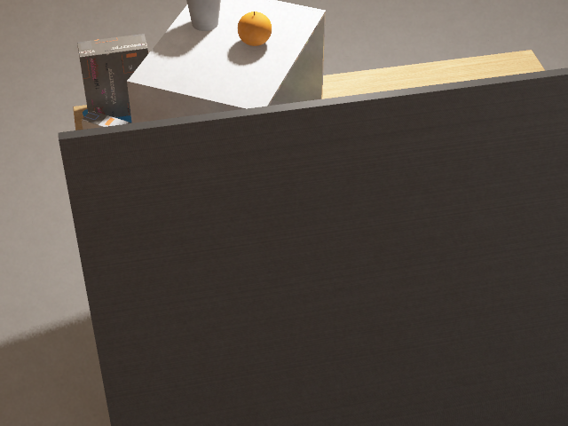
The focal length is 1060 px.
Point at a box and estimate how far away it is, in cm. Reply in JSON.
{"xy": [110, 72], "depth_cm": 262.3}
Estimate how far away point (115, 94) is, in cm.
267.2
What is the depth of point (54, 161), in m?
3.70
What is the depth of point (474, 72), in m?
2.88
